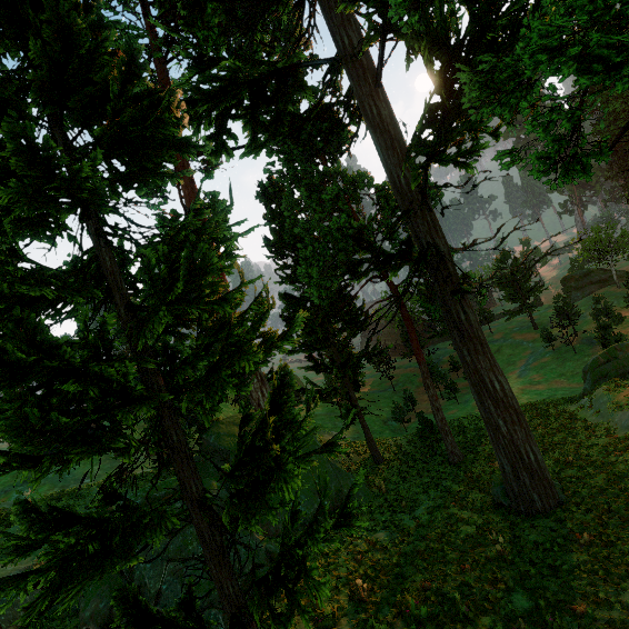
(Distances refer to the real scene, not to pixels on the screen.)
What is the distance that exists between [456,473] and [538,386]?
21.9m

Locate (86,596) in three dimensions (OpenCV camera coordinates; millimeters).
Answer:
(-7204, 8868, 11844)

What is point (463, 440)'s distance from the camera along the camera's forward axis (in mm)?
28601

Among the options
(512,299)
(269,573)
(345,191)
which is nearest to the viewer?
(269,573)

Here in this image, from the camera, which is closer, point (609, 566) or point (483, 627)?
point (483, 627)

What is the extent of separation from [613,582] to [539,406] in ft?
71.9

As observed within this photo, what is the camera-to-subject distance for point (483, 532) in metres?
15.1

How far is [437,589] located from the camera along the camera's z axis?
38.2 ft

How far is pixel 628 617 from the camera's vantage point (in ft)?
29.2

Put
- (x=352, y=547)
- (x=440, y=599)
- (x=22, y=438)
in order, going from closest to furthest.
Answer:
(x=22, y=438) → (x=440, y=599) → (x=352, y=547)

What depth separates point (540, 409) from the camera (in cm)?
2909

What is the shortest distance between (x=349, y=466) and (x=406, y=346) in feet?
119

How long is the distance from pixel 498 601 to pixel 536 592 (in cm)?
123

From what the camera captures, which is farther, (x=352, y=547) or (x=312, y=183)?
(x=312, y=183)

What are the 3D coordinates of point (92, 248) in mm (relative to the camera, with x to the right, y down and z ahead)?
(-3490, -1059, 5648)

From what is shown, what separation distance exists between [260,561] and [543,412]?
25.0 m

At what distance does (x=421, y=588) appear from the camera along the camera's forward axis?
12111mm

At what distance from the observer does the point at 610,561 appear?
11.7 m

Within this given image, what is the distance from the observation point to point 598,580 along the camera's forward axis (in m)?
10.9

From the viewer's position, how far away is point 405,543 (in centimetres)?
1544

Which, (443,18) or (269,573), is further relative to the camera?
(443,18)

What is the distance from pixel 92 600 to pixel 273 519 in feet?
36.9

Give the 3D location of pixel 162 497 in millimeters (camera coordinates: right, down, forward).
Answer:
(-5534, 6649, 13478)
